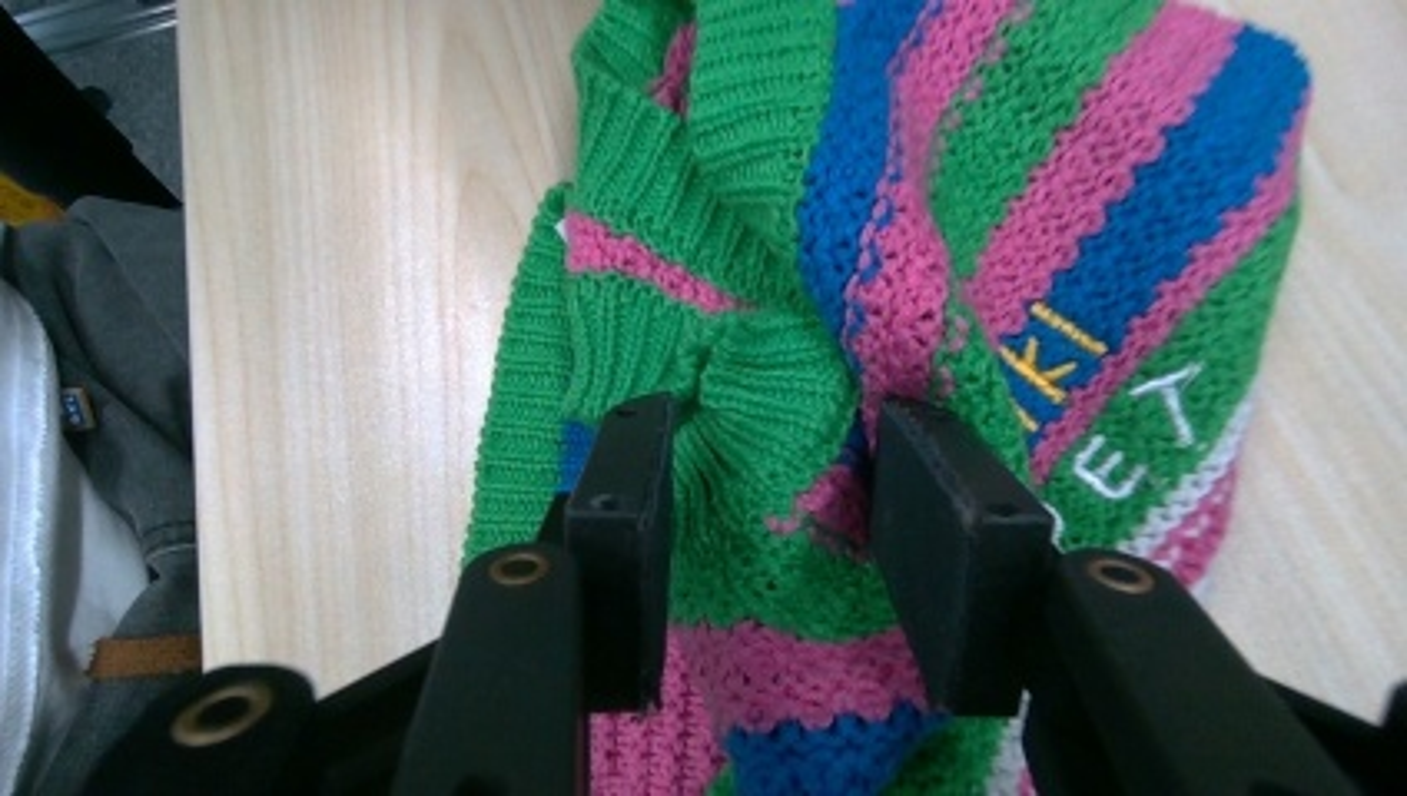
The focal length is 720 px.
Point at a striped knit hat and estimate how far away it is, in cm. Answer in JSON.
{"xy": [851, 140], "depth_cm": 10.5}
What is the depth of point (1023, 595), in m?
0.07
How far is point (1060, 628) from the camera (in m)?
0.06
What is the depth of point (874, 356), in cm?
8.8
